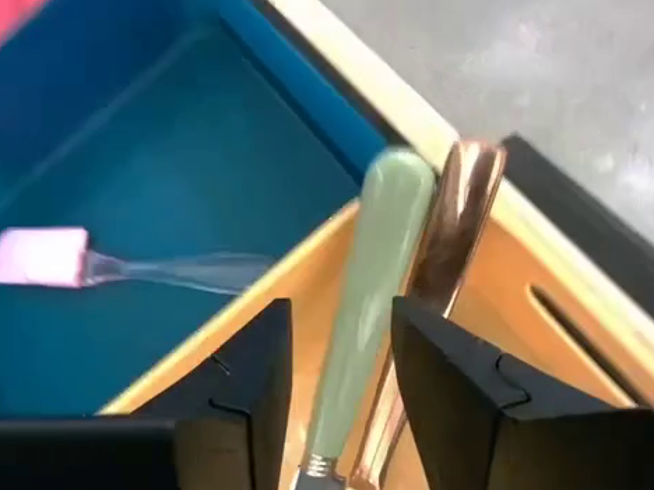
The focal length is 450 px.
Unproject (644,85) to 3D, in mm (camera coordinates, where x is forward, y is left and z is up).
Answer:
(205, -140, 70)

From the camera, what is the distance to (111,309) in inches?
9.29

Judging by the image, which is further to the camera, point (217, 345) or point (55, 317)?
point (55, 317)

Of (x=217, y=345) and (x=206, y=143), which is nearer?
(x=217, y=345)

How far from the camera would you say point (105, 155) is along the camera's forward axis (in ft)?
0.850

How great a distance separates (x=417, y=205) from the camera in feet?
0.406

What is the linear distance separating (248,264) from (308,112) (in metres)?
0.080

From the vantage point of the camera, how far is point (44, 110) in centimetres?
24.4

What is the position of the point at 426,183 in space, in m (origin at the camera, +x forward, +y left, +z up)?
(0.124, -0.027, 0.017)

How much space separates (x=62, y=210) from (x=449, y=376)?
0.840 ft

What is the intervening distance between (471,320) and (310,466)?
85 mm

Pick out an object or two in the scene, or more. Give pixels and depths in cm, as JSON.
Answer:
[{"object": "pale green handle", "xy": [368, 247], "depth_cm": 12.7}]

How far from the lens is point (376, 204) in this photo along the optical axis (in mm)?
125

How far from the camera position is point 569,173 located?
202 mm

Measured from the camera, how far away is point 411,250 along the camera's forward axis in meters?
0.126

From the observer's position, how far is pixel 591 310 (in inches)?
4.58

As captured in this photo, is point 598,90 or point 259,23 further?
point 598,90

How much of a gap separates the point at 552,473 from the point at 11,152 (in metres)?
0.296
